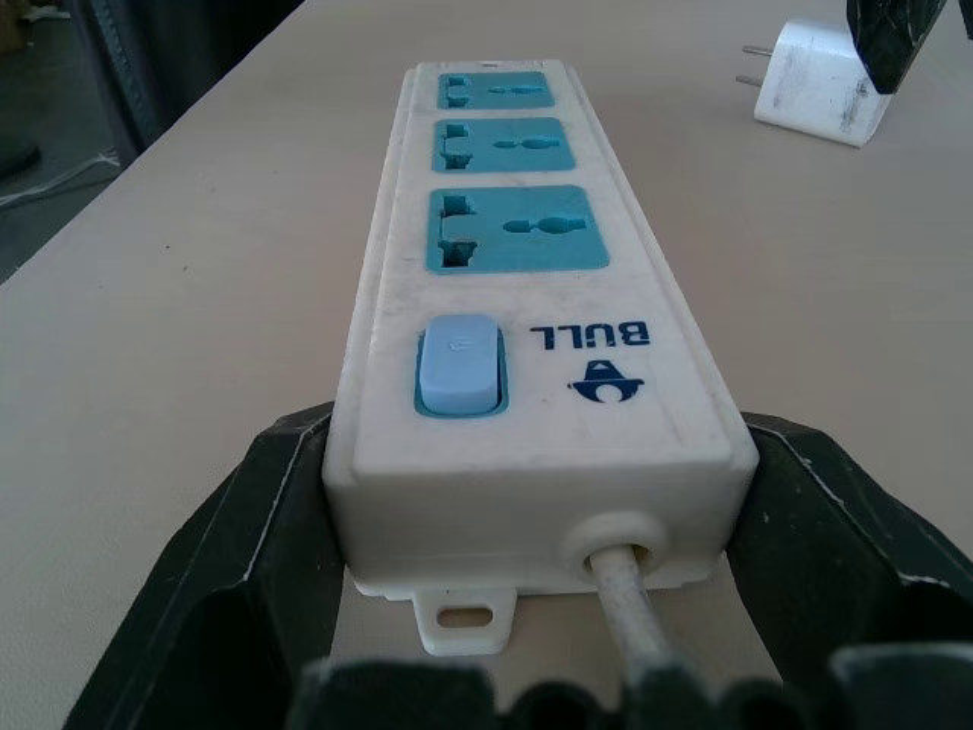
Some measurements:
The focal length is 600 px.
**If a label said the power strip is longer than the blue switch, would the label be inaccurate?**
no

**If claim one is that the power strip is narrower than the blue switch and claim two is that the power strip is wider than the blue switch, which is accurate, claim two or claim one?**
claim two

